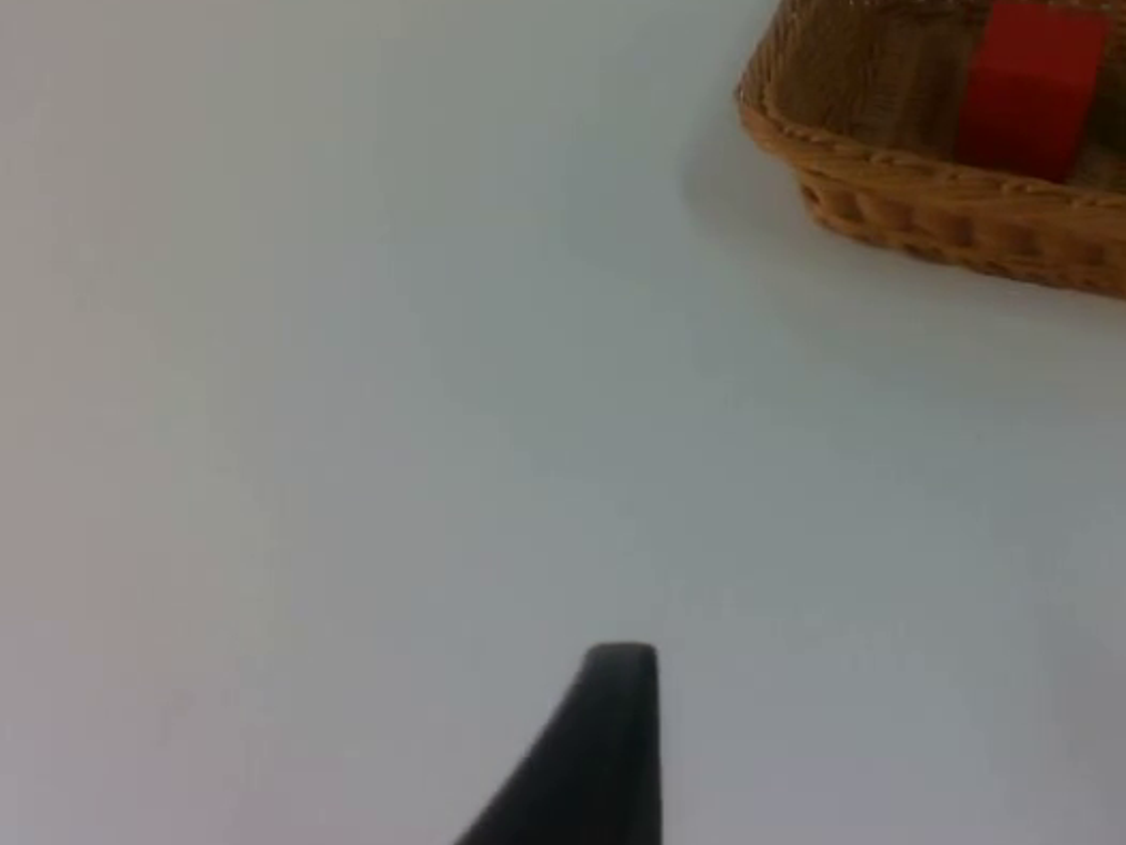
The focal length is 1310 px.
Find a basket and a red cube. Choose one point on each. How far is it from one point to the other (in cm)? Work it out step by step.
Basket: at (1007, 229), depth ≈ 49.7 cm
Red cube: at (1035, 84), depth ≈ 51.7 cm
Gap in the image plane ≈ 6.1 cm
Depth gap = 51.7 − 49.7 = 2.0 cm
Total distance = √(gap in the image plane² + depth gap²) = √(6.1² + 2.0²) = 6.4 cm
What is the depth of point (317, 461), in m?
0.485
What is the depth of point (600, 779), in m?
0.091
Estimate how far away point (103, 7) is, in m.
0.674
